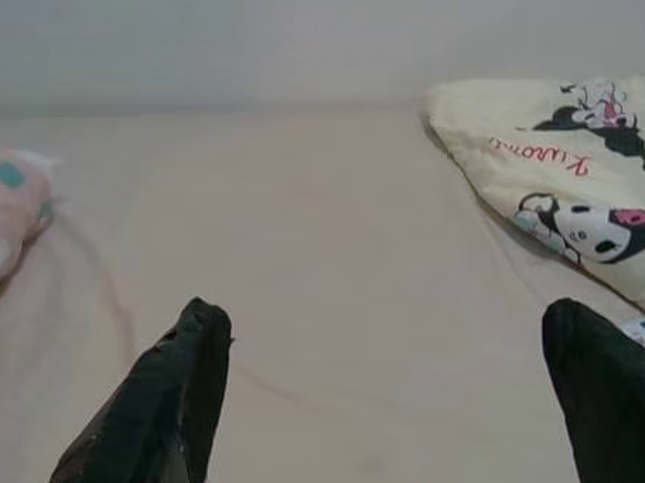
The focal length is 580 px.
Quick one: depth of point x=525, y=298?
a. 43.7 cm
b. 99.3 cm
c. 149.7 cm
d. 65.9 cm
d
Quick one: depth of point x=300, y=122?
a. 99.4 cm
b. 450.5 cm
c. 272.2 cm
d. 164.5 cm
a
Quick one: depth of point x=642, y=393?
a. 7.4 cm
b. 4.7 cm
a
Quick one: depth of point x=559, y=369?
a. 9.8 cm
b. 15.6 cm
a
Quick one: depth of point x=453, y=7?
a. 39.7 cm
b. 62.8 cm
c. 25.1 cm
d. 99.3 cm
d
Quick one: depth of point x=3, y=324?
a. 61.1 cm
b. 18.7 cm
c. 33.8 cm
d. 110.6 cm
a
